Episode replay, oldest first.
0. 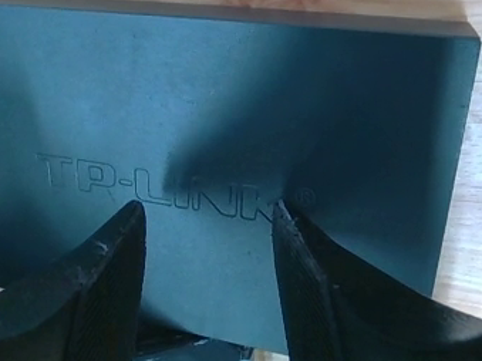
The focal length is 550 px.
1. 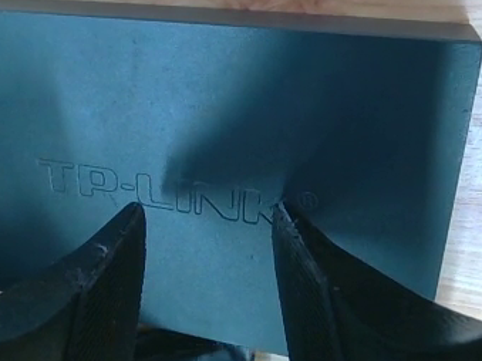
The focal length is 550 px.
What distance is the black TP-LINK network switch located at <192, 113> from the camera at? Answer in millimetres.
Approximately 146 millimetres.
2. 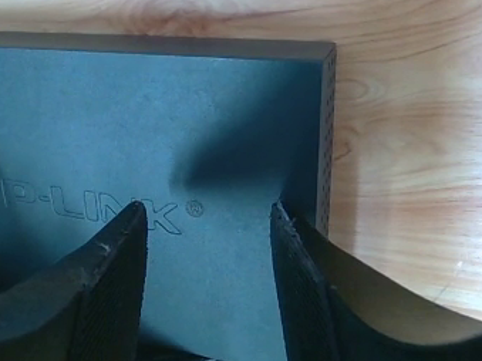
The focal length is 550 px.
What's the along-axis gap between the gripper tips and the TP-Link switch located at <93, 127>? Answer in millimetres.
Roughly 26 millimetres.
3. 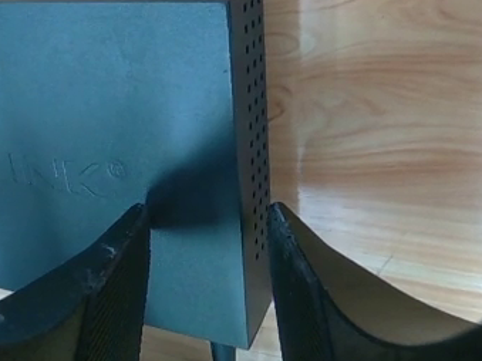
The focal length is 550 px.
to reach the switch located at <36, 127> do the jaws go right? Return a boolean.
false
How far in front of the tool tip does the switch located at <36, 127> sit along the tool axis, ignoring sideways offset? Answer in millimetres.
21 millimetres from the fingertips.
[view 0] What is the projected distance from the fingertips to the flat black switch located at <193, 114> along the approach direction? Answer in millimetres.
Around 19 millimetres to go.
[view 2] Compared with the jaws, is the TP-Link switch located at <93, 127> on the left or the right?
Looks like left.
